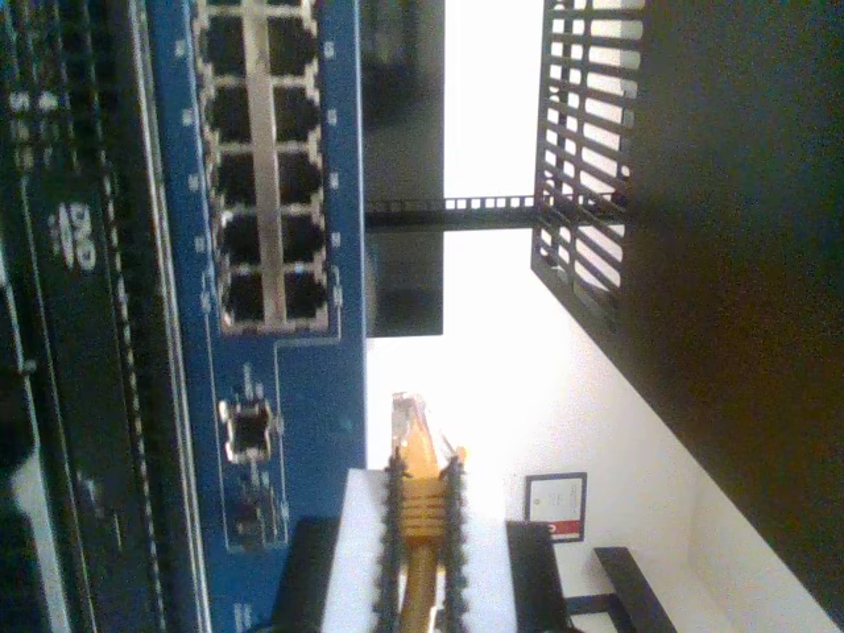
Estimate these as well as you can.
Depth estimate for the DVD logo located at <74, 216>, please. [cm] Measured from the camera, the DVD logo located at <74, 216> is 17.0 cm away.
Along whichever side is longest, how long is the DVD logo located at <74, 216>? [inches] The real-world length of the DVD logo located at <74, 216> comes to approximately 0.5 in.
